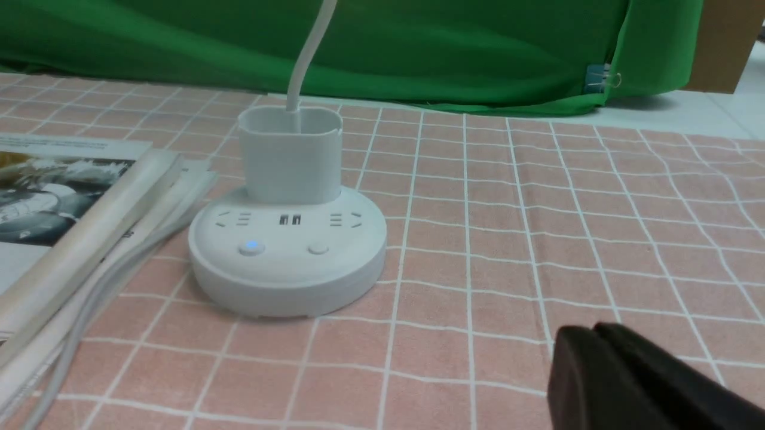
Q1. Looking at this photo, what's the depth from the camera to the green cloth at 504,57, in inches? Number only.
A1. 24.7

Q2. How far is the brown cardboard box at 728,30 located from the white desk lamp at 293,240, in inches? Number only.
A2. 25.5

